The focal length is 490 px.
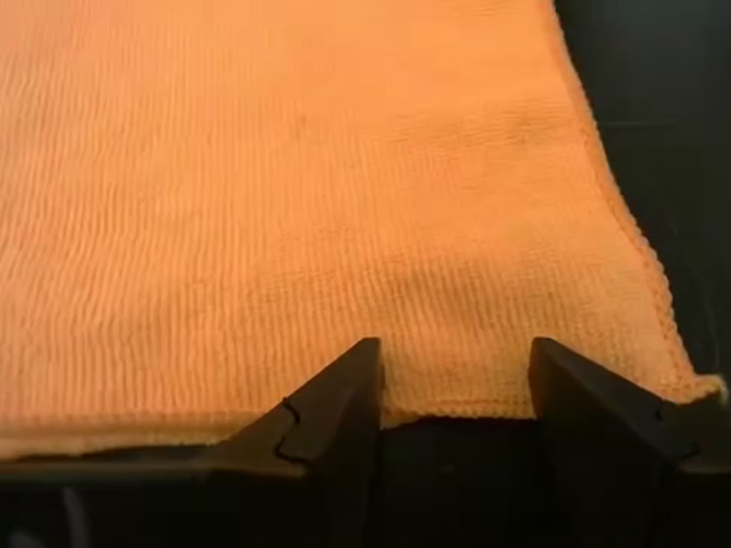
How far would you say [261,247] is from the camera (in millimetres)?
134

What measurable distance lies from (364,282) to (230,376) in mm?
40

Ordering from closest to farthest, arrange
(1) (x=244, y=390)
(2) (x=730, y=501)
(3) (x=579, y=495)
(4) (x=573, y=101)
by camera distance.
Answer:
(2) (x=730, y=501), (3) (x=579, y=495), (1) (x=244, y=390), (4) (x=573, y=101)

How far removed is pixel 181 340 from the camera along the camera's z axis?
4.96 inches

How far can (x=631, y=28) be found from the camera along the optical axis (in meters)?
0.155

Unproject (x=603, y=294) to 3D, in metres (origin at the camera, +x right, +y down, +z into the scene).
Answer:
(0.060, 0.005, 0.119)

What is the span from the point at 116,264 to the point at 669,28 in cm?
18.5

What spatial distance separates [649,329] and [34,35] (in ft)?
0.670

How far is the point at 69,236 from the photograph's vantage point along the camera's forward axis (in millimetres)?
139

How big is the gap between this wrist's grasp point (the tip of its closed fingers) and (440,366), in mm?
11

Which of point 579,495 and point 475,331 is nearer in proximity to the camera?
point 579,495

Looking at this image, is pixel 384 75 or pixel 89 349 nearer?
pixel 89 349

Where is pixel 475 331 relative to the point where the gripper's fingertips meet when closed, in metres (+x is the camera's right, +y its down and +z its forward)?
(0.007, -0.006, 0.013)

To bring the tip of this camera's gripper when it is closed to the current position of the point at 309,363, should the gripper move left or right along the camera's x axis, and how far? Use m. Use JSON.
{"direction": "left", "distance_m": 0.034}

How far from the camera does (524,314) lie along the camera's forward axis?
12.0 centimetres

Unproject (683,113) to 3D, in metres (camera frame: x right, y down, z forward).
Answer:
(0.096, -0.049, 0.140)

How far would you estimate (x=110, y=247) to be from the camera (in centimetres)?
13.7

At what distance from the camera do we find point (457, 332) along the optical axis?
0.121 metres

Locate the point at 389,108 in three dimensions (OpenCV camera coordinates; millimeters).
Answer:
(8, -50, 150)

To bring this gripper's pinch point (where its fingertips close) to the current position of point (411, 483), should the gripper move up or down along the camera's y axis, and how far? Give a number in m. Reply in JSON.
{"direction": "down", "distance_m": 0.027}

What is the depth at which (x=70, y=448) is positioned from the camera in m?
0.119

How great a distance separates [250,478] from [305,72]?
0.141m

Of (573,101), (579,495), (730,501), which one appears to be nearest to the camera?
(730,501)

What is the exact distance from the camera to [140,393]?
0.121 metres

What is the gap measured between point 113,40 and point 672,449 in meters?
0.188

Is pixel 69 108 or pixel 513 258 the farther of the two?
pixel 69 108

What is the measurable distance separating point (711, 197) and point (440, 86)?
0.281 feet
